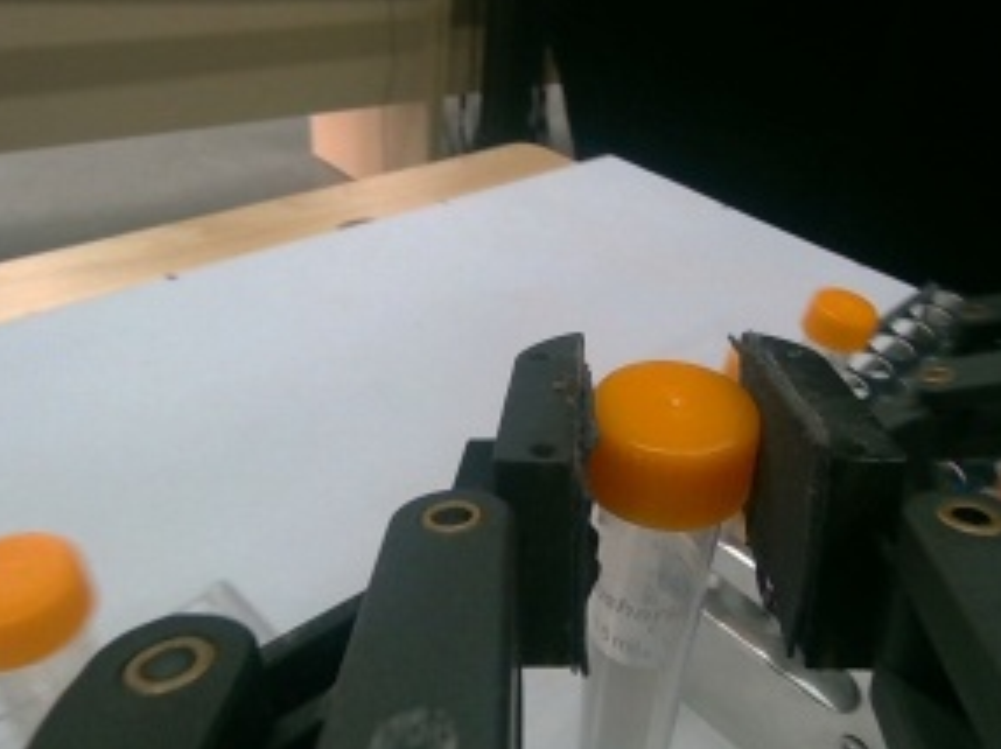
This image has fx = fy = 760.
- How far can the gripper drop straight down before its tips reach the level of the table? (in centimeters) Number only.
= 16.7
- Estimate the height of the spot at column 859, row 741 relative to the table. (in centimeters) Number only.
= 4.1
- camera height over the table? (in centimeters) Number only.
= 23.3
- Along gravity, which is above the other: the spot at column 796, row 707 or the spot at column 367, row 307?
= spot at column 796, row 707
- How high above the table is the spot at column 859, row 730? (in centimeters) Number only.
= 4.6
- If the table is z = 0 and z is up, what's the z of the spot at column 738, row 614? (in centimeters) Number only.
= 4.8
